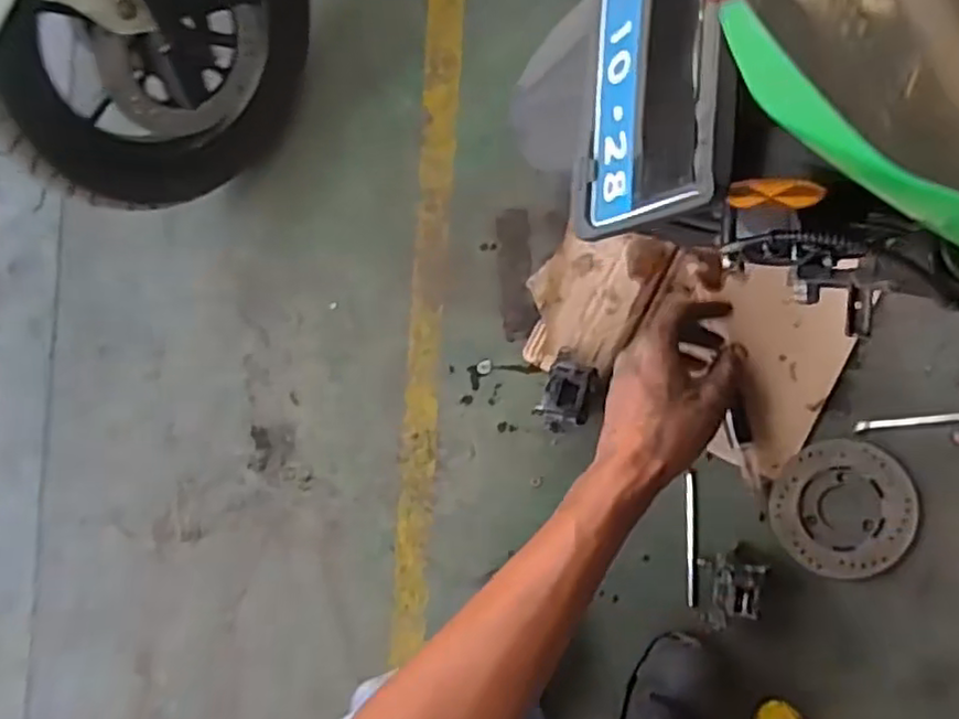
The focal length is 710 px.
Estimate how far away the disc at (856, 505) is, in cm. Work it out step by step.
Edges: (768, 510), (921, 510)
Actual span parallel to the image plane ~ 19.9 cm
Span in the image = 921 - 768 = 153 px
Distance from the camera = focal length * actual span / span in the image = 710 * 19.9 / 153 = 92.3 cm
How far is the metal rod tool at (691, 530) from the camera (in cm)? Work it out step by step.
Edges: (690, 469), (693, 608)
Actual span parallel to the image plane ~ 18.4 cm
Span in the image = sqrt((693 - 690)**2 + (608 - 469)**2) = 139 px
Distance from the camera = focal length * actual span / span in the image = 710 * 18.4 / 139 = 94.0 cm
